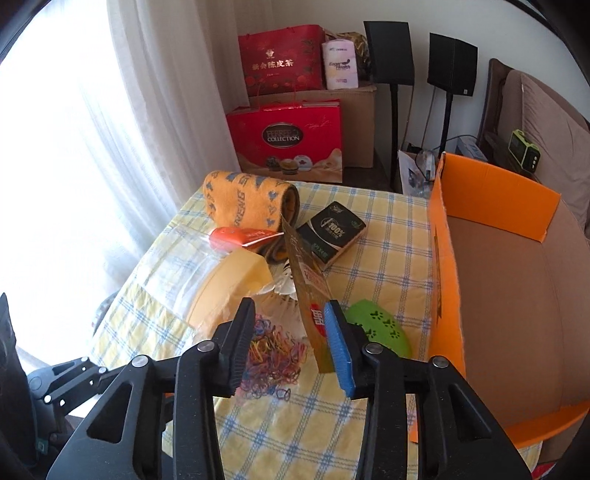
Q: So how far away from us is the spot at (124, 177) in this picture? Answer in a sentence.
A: Looking through the camera, the spot at (124, 177) is about 14.0 in away.
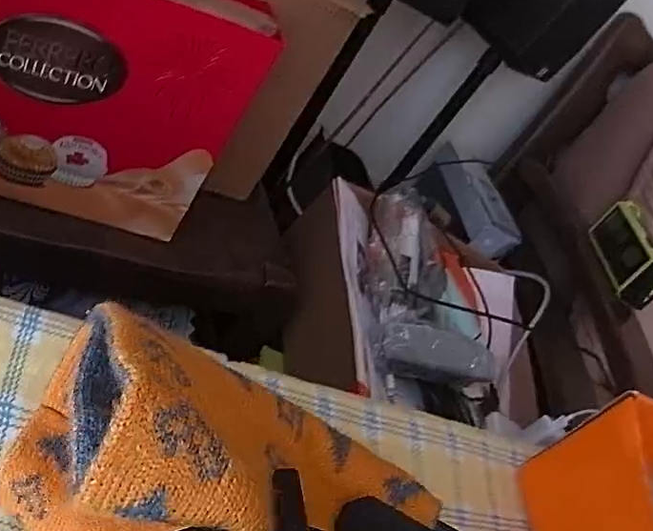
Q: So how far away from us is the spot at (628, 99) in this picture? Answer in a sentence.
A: Looking through the camera, the spot at (628, 99) is about 36.8 in away.
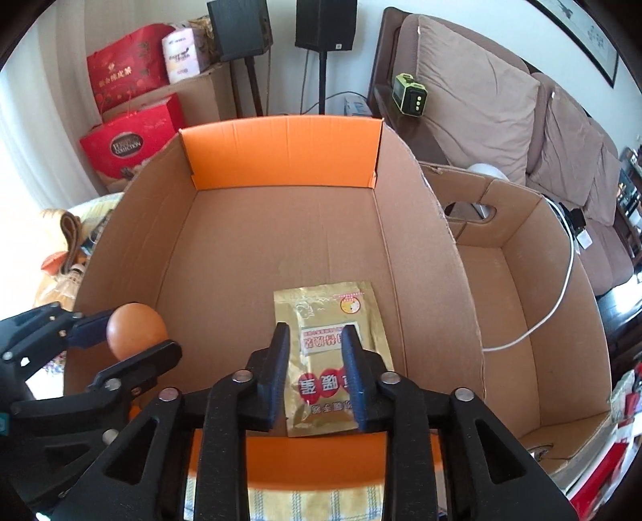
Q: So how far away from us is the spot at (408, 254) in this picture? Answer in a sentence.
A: Looking through the camera, the spot at (408, 254) is about 7.9 in away.
